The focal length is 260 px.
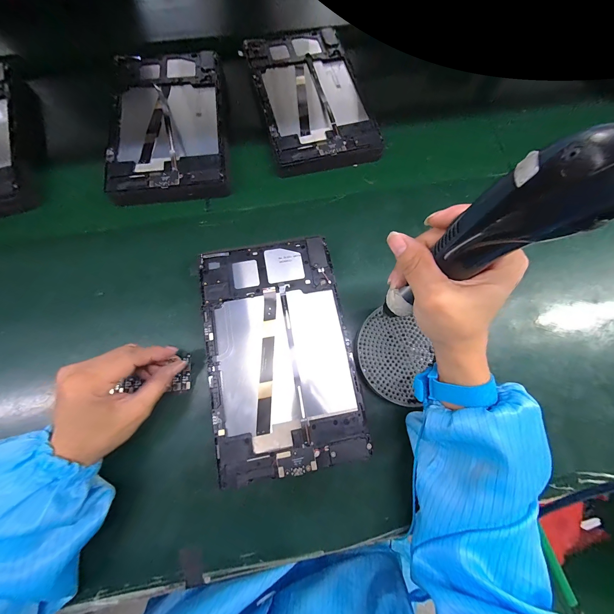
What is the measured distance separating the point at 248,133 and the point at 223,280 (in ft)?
0.831

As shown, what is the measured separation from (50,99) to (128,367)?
0.463 m

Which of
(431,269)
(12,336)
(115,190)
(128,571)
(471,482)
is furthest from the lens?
(12,336)

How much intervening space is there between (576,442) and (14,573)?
0.520 meters

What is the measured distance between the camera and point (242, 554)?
0.830 ft

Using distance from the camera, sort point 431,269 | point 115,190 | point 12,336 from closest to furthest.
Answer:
point 431,269 < point 115,190 < point 12,336

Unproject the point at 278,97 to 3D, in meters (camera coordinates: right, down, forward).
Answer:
(-0.039, -0.294, 0.371)

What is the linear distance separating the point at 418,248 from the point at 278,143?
10.50 inches

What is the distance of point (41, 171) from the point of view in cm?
35.3

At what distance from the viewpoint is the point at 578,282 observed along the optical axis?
326 mm

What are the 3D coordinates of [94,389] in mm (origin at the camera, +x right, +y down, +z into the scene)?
(-167, 65, 208)

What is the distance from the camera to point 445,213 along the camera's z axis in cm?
18.1

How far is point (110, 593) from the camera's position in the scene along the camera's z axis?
237 millimetres

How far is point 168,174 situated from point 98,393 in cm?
26.1

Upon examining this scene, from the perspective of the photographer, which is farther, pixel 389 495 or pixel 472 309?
pixel 389 495

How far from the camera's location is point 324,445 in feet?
0.846

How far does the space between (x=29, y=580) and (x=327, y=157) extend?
1.630 feet

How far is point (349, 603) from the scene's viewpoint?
248 millimetres

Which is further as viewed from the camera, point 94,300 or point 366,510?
point 94,300

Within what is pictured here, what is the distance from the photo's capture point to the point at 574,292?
0.325 meters

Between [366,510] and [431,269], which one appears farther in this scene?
[366,510]

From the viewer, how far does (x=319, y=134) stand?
358mm

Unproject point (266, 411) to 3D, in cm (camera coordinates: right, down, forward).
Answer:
(-4.1, 10.4, 26.5)
